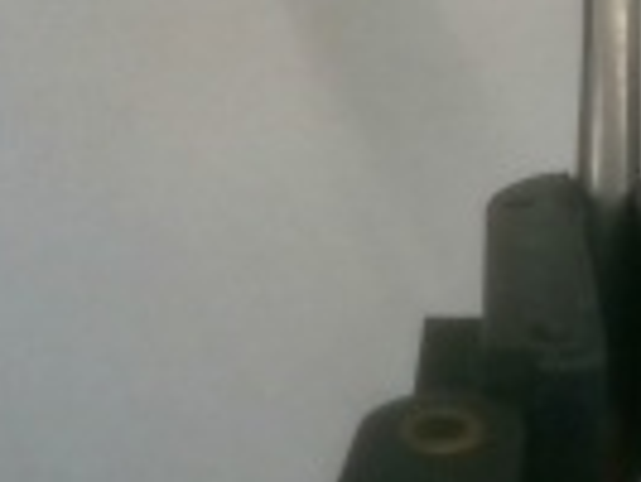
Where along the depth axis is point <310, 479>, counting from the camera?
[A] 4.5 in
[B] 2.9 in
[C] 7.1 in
C
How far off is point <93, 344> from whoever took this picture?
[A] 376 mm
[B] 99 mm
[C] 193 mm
C
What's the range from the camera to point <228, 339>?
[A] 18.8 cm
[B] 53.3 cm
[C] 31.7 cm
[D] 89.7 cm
A
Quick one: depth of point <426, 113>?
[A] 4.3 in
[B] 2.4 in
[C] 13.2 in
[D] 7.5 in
D
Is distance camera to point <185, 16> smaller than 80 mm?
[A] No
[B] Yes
A
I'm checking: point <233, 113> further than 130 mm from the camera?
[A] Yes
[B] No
A
